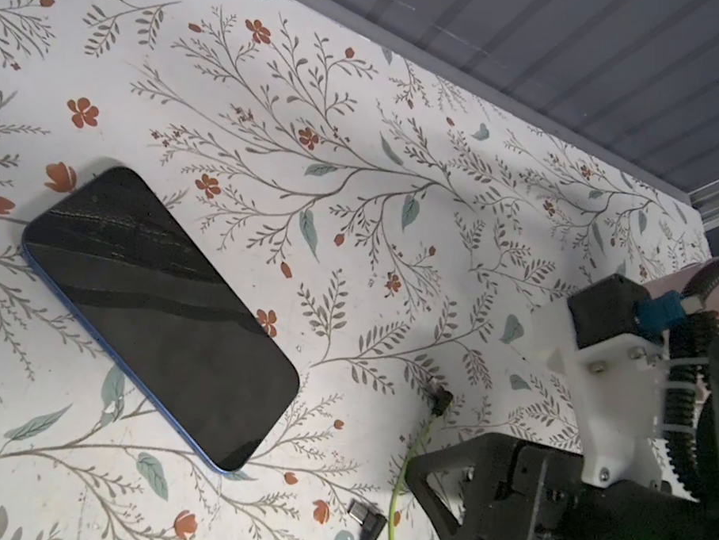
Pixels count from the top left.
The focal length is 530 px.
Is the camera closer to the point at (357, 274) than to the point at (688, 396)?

Nope

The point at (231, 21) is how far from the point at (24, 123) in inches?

6.3

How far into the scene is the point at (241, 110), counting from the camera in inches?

13.3

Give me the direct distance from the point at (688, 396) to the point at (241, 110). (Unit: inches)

10.7

